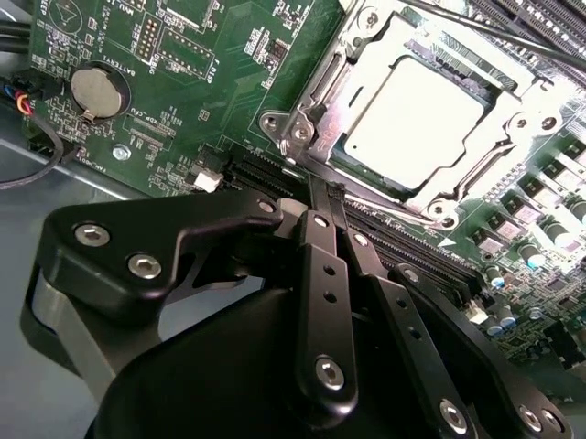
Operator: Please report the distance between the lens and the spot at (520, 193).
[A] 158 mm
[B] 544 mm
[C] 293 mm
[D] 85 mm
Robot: [A]
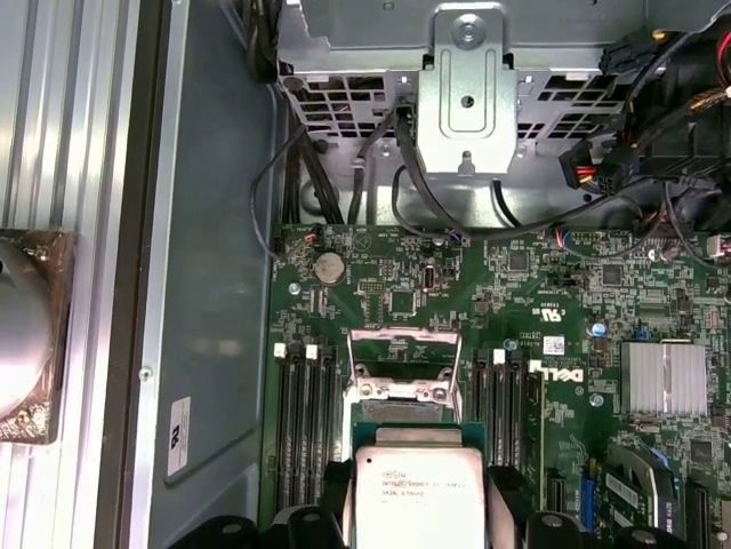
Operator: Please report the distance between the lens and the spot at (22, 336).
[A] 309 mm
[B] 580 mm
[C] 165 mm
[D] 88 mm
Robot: [A]
